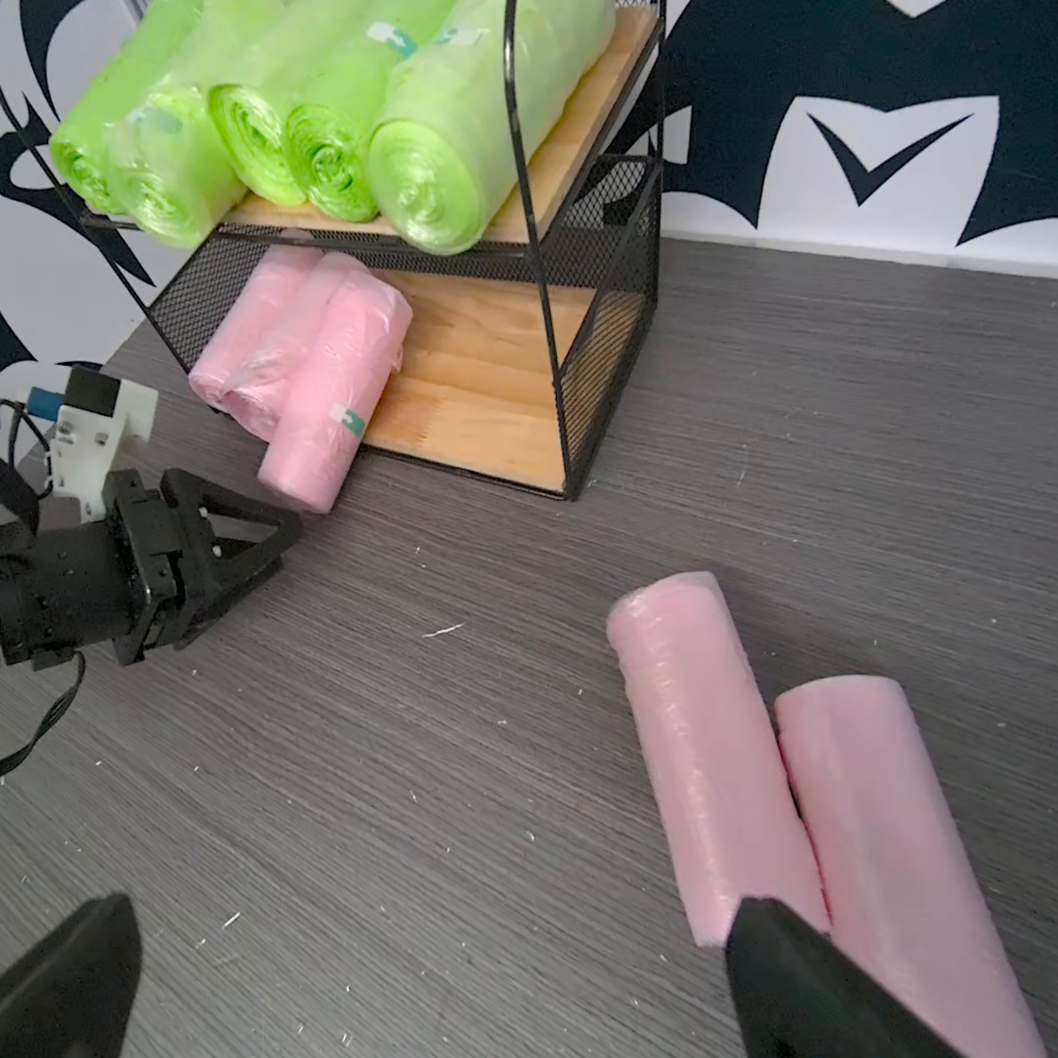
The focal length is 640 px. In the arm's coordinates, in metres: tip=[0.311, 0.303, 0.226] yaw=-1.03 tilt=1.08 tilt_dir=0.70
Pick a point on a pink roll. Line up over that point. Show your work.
Pink roll: at (739, 847)
Where the gripper would land: (592, 996)
Error right in the image ≈ 0.062 m
Error up in the image ≈ 0.042 m
Image right, in the arm's axes = (cos(yaw), sin(yaw)) = (cos(-1.03), sin(-1.03)) = (0.515, -0.857)
Image up, in the arm's axes = (-sin(yaw), cos(yaw)) = (0.857, 0.515)
Move = error right × image right + error up × image up = 0.062 × (0.515, -0.857) + 0.042 × (0.857, 0.515) = (0.068, -0.032) m
New position = tip + move = (0.311, 0.303) + (0.068, -0.032) = (0.379, 0.271) m
Length of the move = √(0.068² + (-0.032)²) = 0.075 m
Lined up already (within 0.02 m)? 0.075 ≥ 0.02, so no
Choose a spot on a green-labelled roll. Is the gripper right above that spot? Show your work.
Green-labelled roll: at (442, 155)
Where the gripper would land: (592, 996)
Error right in the image ≈ -0.004 m
Error up in the image ≈ 0.223 m
Image right, in the arm's axes = (cos(yaw), sin(yaw)) = (cos(-1.03), sin(-1.03)) = (0.515, -0.857)
Image up, in the arm's axes = (-sin(yaw), cos(yaw)) = (0.857, 0.515)
Move = error right × image right + error up × image up = -0.004 × (0.515, -0.857) + 0.223 × (0.857, 0.515) = (0.189, 0.118) m
New position = tip + move = (0.311, 0.303) + (0.189, 0.118) = (0.500, 0.421) m
Length of the move = √(0.189² + 0.118²) = 0.223 m
Lined up (within 0.02 m)? 0.223 ≥ 0.02, so no
